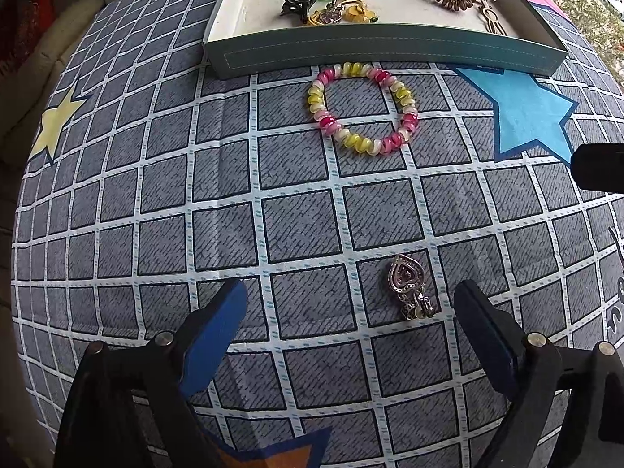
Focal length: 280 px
Is the width of the heart pendant at pixel (409, 283) above 0.03 m? Answer: No
which is deeper the counter at pixel (301, 221) or the tray at pixel (383, 53) Answer: tray
